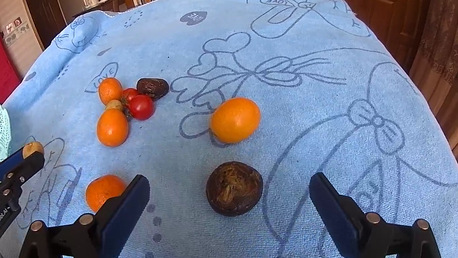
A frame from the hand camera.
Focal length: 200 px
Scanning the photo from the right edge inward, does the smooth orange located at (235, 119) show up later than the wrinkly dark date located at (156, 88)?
No.
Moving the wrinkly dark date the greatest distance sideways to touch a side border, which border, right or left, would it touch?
Right.
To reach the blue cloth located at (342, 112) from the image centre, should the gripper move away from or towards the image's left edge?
Away from.
